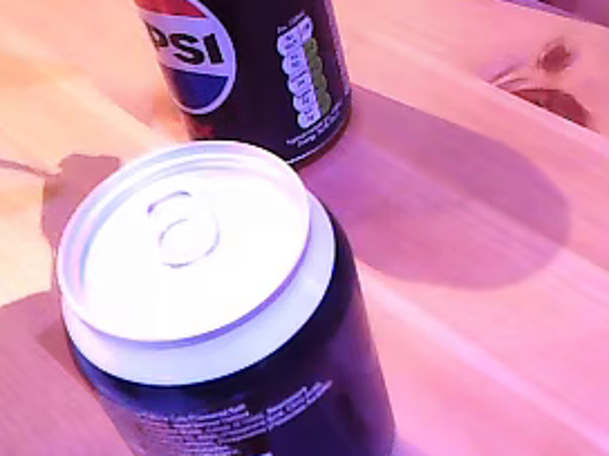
Given point x=581, y=343 and point x=341, y=430, the farther one from the lens is point x=581, y=343.
The depth of the text-side can at x=222, y=336 is 19.2 centimetres.
Measured from the camera, point x=110, y=191 is 22.4 centimetres away.
Of point x=495, y=119 and point x=148, y=394, the one farther from the camera is point x=495, y=119.
The z-distance from the camera to point x=77, y=175 is 40.4 centimetres.
